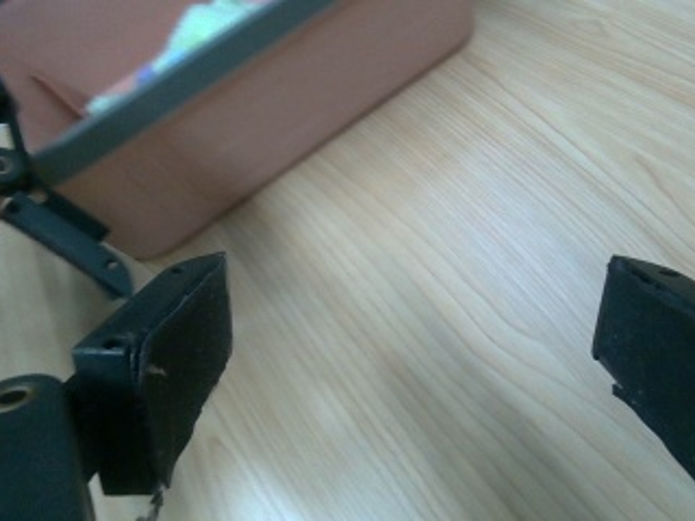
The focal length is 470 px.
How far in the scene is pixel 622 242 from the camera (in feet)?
0.628

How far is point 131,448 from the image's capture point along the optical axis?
0.221ft

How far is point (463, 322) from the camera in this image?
0.639 ft

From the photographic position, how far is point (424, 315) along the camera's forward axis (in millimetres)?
201

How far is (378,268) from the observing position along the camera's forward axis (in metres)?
0.219

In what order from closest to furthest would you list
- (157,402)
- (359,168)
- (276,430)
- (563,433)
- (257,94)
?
(157,402), (563,433), (276,430), (257,94), (359,168)

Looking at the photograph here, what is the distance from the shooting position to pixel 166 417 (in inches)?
2.79

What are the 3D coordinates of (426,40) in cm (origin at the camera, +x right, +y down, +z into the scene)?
(4.3, -11.9, 25.3)

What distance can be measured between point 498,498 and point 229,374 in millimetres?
122

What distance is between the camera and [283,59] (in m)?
0.210

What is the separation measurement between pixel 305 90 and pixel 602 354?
7.30 inches

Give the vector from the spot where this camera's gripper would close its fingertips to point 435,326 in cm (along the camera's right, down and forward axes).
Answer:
(2.4, 2.1, 8.5)

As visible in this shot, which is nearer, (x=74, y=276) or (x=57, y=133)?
(x=74, y=276)

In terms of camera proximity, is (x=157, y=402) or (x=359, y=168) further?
(x=359, y=168)

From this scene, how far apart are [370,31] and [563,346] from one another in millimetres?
168

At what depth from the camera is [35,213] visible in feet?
0.570

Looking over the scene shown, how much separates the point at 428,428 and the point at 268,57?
0.549 ft

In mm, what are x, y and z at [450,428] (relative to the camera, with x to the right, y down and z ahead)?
(39, 63, 176)

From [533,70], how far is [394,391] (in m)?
0.187

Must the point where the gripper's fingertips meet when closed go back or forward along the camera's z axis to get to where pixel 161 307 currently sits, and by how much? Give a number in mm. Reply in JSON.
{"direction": "back", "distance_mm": 38}

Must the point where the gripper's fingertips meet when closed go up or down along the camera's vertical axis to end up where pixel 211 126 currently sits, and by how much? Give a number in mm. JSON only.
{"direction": "up", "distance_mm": 67}

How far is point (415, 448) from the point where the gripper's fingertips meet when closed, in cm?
9.2

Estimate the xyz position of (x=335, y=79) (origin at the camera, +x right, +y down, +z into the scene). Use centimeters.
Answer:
(-0.6, -9.1, 23.6)

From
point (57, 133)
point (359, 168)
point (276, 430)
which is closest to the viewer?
point (276, 430)

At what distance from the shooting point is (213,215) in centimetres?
25.6

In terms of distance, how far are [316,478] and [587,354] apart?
11.4 centimetres

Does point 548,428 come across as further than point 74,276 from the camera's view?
No
